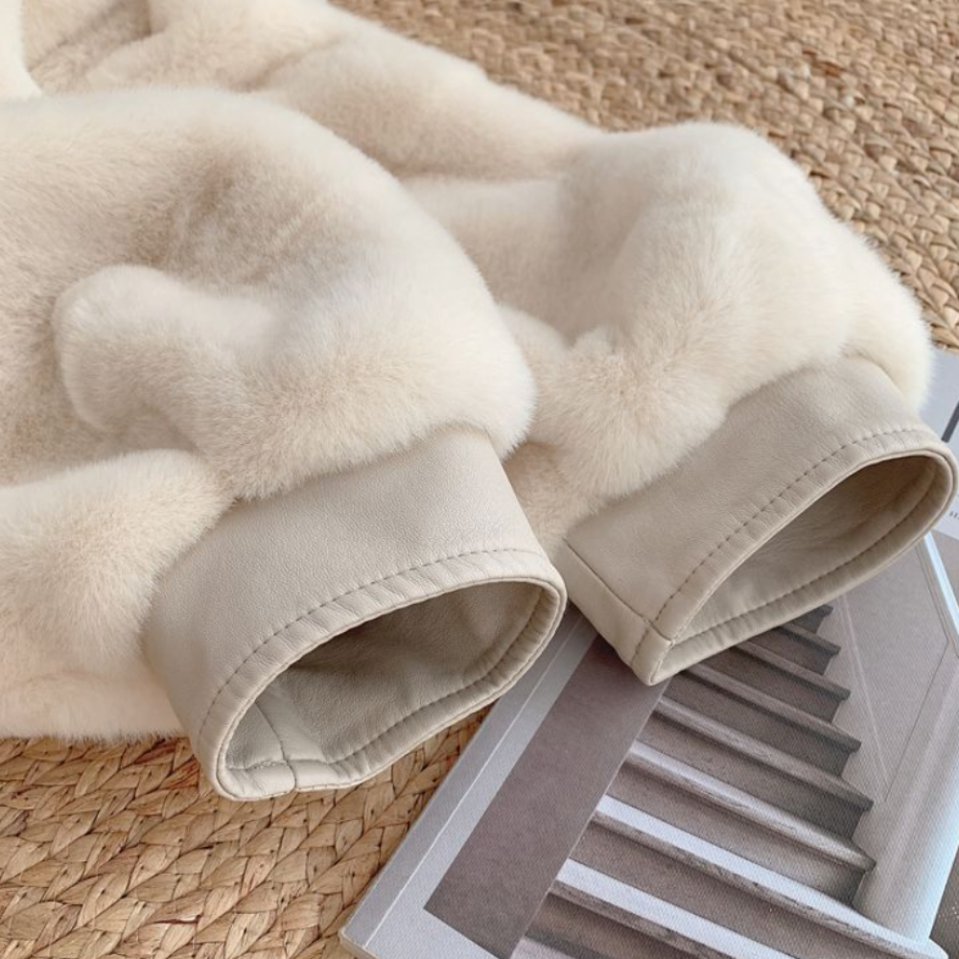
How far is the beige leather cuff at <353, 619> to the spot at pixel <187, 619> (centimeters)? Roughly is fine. 5 cm.
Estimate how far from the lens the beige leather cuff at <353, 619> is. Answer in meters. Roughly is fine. 0.47 m.
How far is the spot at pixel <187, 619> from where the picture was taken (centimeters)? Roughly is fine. 48 cm.
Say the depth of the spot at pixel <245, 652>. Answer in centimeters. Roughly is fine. 47 cm.
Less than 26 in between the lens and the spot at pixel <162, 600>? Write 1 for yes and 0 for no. 1
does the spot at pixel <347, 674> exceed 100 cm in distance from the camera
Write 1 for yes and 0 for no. 0
